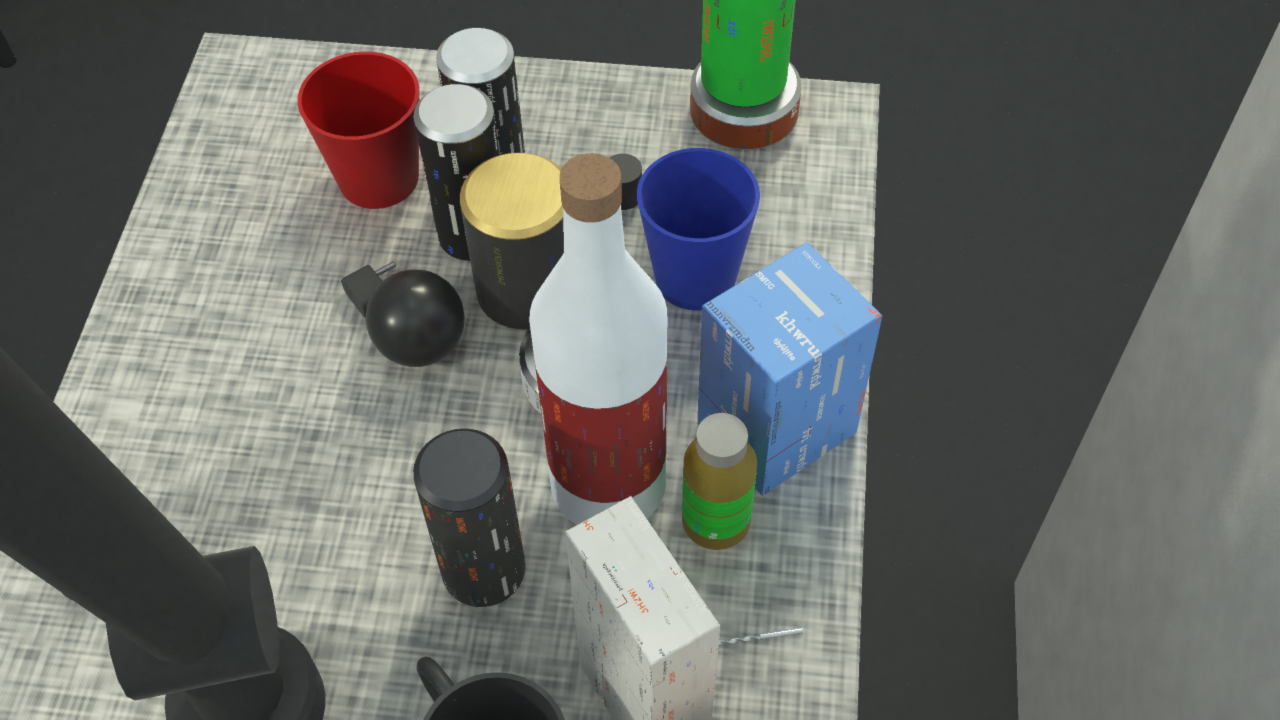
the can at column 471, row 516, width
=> 2.0 in
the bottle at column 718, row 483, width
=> 1.7 in
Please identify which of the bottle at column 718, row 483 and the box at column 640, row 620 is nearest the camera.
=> the box
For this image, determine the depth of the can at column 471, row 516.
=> 31.4 in
